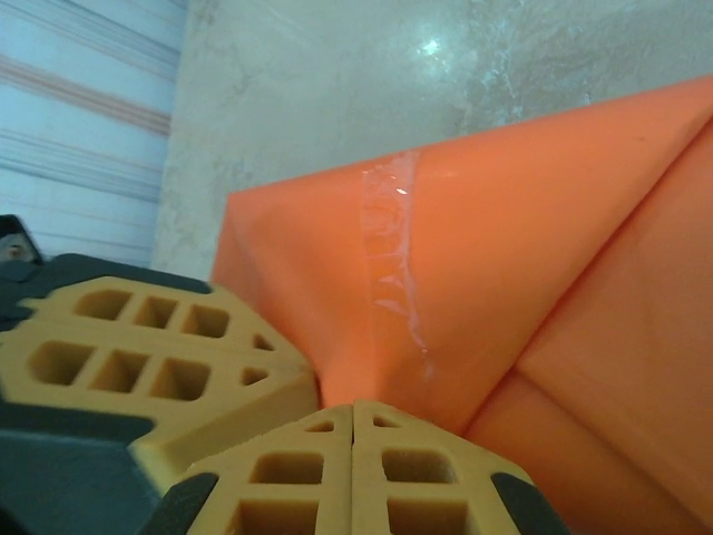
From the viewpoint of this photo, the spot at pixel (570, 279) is 69 mm away.
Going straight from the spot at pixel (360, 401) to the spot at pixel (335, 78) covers 335 mm.
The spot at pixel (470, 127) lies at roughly 268 mm from the camera.
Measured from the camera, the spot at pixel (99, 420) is 78 mm away.
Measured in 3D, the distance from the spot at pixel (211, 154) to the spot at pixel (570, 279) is 514 mm.
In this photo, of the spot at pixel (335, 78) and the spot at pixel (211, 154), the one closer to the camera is the spot at pixel (335, 78).
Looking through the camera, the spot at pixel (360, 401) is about 90 mm away.
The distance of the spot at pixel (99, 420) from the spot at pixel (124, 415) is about 4 mm.
